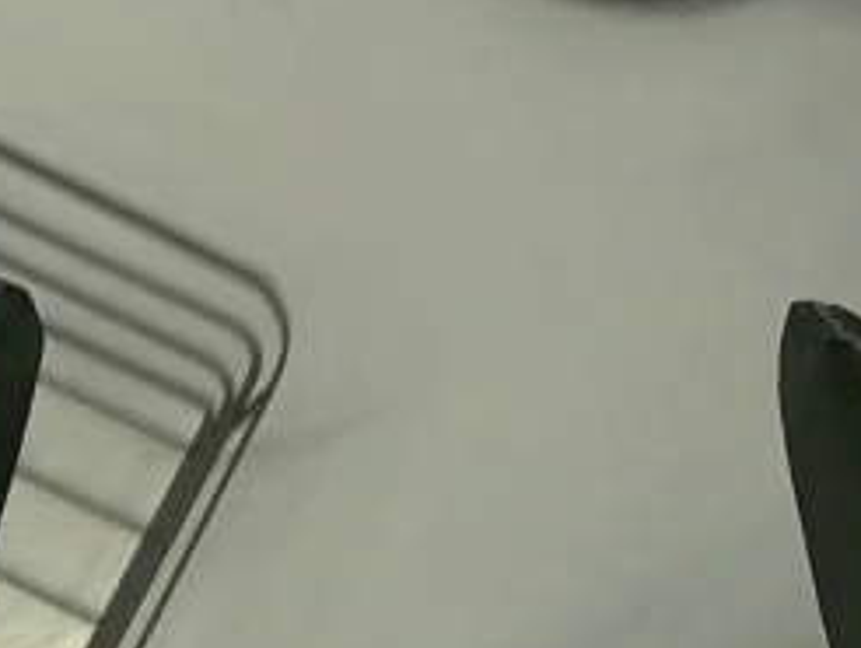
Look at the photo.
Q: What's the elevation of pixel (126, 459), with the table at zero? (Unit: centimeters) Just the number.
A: 0.0
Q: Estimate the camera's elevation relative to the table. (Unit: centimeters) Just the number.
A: 48.2
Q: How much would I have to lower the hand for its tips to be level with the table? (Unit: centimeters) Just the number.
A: 33.9
